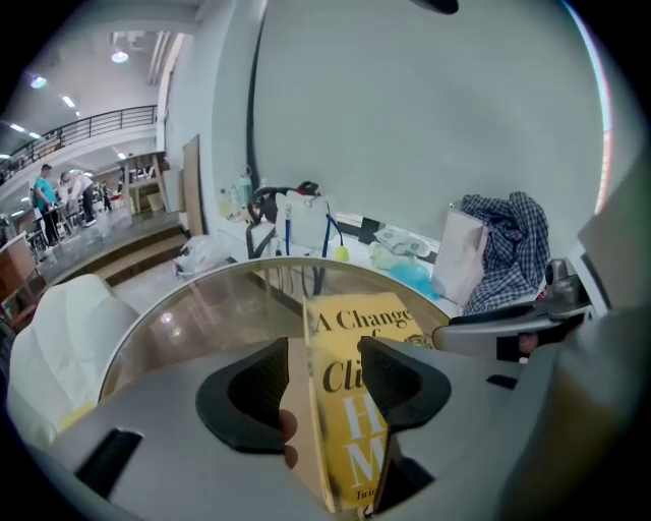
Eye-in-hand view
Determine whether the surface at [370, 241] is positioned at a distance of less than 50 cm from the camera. No.
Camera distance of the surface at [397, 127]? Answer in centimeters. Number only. 39.8
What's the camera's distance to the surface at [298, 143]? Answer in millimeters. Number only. 649
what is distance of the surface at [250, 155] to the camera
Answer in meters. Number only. 0.883
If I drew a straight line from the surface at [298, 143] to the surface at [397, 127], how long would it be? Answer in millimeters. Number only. 469
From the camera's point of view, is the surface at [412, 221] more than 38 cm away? Yes.
